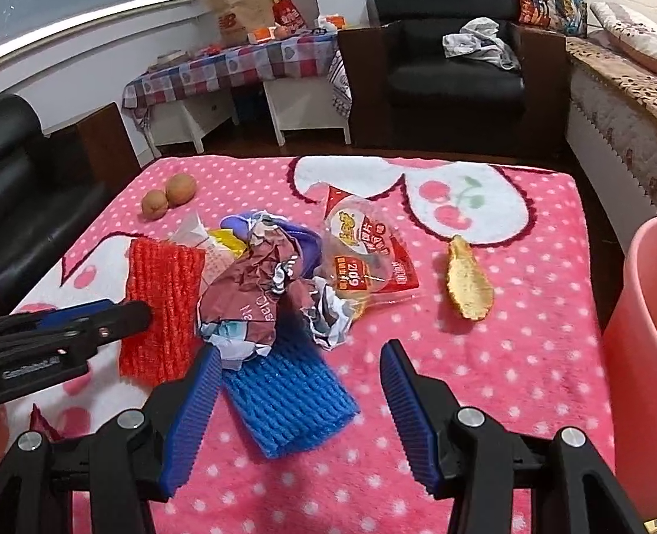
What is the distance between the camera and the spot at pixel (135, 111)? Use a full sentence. From the viewpoint of this photo, the spot at pixel (135, 111) is 176.2cm away.
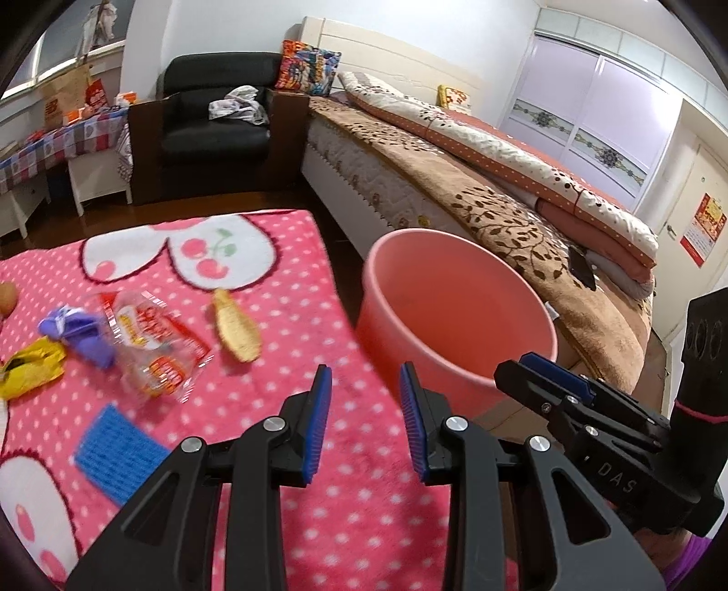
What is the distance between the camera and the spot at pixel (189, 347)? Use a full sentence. From the viewpoint of this photo, the spot at pixel (189, 347) is 16.3cm away.
